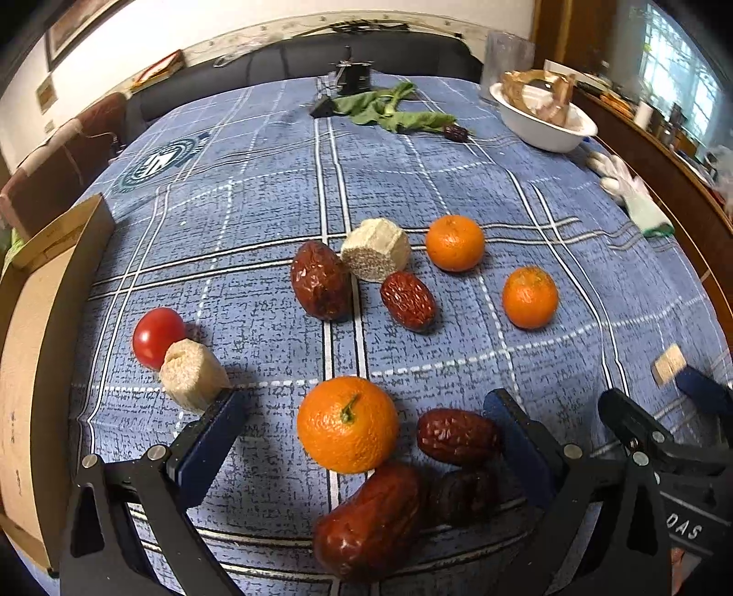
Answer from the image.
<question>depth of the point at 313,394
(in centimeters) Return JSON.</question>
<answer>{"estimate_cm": 9.2}</answer>
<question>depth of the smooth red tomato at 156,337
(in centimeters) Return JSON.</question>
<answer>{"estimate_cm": 10.2}</answer>
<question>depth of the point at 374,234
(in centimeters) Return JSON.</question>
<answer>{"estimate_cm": 12.8}</answer>
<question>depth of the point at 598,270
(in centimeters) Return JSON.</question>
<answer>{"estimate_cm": 15.3}</answer>
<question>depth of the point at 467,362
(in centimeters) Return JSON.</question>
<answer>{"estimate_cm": 12.1}</answer>
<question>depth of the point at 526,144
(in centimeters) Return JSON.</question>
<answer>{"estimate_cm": 26.2}</answer>
